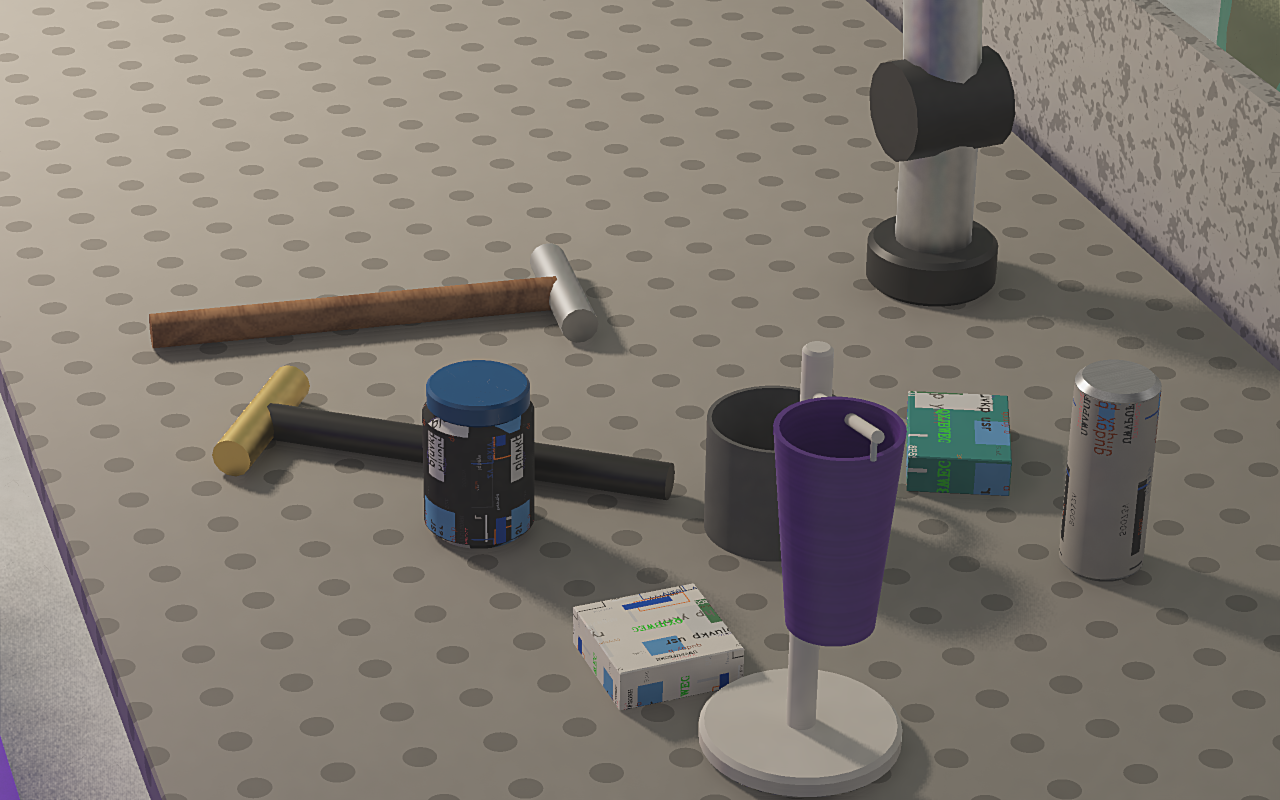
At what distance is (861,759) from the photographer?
1.804 meters

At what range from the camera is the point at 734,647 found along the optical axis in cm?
188.0

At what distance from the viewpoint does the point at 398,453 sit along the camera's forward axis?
2.111 metres

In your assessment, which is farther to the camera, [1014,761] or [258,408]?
[258,408]

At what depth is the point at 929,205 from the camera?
2.316 meters

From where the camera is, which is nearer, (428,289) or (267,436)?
(267,436)

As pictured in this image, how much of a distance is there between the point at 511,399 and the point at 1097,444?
36.3 cm

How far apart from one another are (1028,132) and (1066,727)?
98.2 cm

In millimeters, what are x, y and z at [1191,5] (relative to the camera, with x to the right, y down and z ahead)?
(918, -656, 5306)

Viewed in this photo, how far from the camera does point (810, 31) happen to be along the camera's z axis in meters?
2.804

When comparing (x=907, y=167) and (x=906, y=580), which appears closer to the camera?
(x=906, y=580)

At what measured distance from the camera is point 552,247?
2.353 metres

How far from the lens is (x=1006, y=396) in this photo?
2.159m

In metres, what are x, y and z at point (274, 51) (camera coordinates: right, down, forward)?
(-0.315, -0.300, 2.745)

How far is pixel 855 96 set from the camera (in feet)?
8.786

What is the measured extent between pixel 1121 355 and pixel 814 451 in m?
0.688

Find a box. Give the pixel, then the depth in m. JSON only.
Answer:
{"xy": [657, 646], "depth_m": 1.880}

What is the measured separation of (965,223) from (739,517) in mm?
419
